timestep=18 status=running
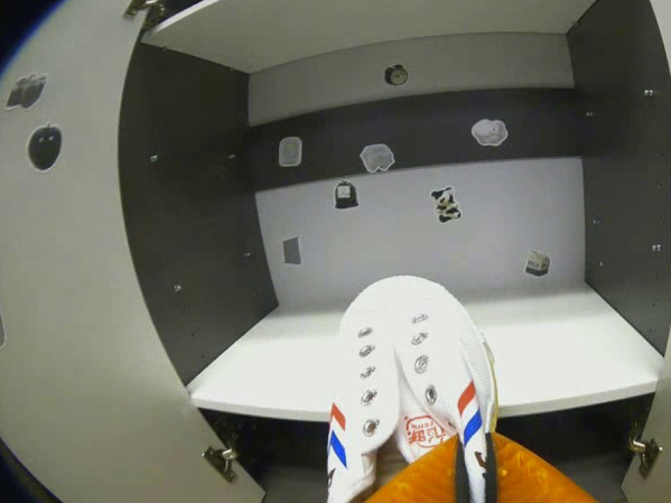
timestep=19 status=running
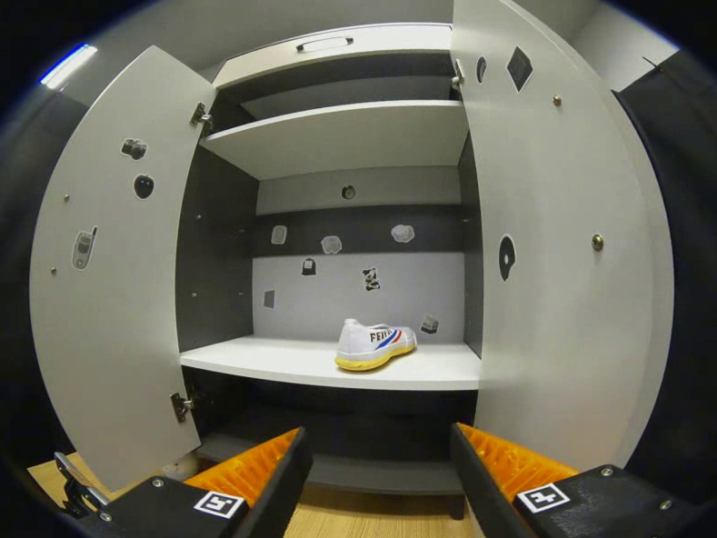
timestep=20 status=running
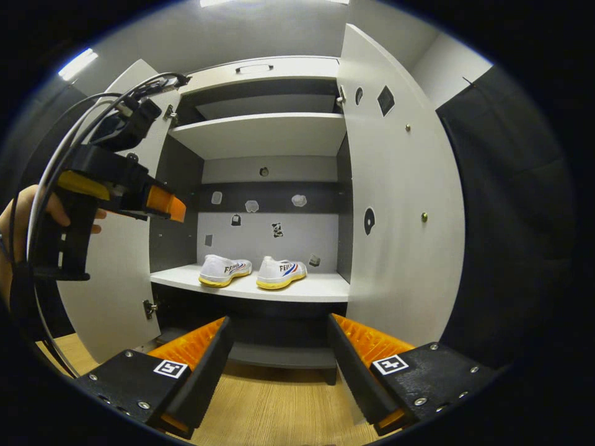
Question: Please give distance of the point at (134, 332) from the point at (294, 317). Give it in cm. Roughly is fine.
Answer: The 3D distance between the point at (134, 332) and the point at (294, 317) comes to 51 cm.

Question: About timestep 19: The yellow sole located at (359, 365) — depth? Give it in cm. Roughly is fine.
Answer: The range from the camera to the yellow sole located at (359, 365) is 37 cm.

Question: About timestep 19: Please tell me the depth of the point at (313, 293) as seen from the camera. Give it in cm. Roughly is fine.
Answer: The point at (313, 293) is at a depth of 68 cm.

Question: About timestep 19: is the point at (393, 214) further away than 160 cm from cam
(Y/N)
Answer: N

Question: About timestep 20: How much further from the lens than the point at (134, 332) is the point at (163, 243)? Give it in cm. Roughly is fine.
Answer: The offset in depth of the point at (163, 243) relative to the point at (134, 332) is 20 cm.

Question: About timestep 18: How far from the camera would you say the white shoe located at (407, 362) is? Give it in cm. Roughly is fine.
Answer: The white shoe located at (407, 362) appears at a camera distance of 17 cm.

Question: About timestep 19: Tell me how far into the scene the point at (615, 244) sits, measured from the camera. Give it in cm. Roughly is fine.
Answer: The distance from the camera to the point at (615, 244) is 9 cm.

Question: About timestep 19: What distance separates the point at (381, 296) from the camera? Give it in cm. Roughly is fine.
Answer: The point at (381, 296) is at a depth of 66 cm.

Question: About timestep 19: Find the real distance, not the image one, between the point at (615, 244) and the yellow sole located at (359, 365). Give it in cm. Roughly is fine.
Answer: As the crow flies, the point at (615, 244) to the yellow sole located at (359, 365) is 35 cm.

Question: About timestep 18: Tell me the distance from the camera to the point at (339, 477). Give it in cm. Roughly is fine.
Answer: The scene depth at the point at (339, 477) is 13 cm.

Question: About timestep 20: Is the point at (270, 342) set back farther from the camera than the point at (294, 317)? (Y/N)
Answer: N

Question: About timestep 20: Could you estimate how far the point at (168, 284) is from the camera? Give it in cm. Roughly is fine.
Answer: The camera sees the point at (168, 284) at a depth of 38 cm.

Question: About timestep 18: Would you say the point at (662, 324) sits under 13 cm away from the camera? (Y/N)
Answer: N

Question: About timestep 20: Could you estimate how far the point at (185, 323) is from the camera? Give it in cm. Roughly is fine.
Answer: The distance between the lens and the point at (185, 323) is 47 cm.

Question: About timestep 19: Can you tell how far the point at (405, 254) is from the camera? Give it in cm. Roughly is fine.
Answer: The distance between the lens and the point at (405, 254) is 65 cm.

